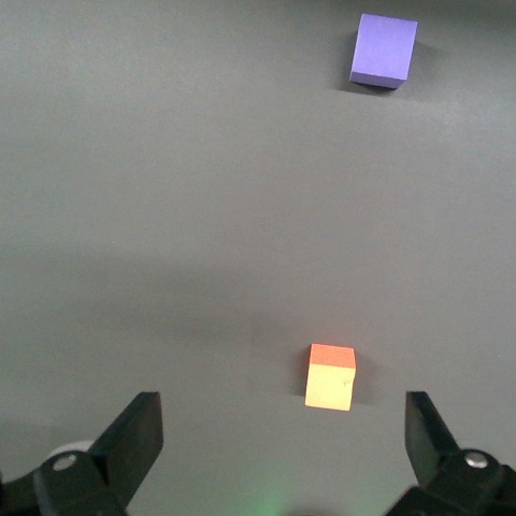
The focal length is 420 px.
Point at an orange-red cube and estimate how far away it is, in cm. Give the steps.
Location: (331, 377)
Edge pixels: (327, 409), (334, 345)
Apparent size = √((334 - 327)² + (409 - 345)²) = 64 px
Actual size ≈ 8.6 cm
Distance = focal length × actual size / apparent size = 420 × 8.6 / 64 = 56.4 cm
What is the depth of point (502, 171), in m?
0.524
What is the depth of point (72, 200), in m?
0.566
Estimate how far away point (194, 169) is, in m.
0.547
